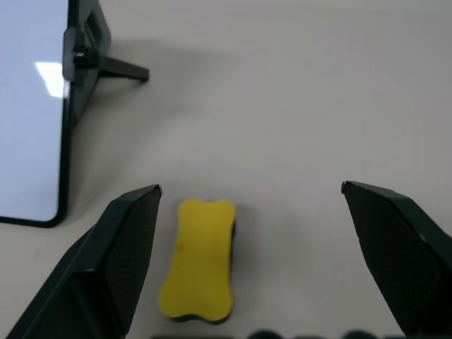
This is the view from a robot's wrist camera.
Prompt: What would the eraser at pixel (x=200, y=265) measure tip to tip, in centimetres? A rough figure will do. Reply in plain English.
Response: Along its longest axis, the eraser at pixel (x=200, y=265) measures 6 centimetres.

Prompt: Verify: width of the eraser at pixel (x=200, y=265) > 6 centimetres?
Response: No.

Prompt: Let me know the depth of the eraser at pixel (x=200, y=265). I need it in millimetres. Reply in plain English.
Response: The eraser at pixel (x=200, y=265) has a depth from the camera of 149 millimetres.

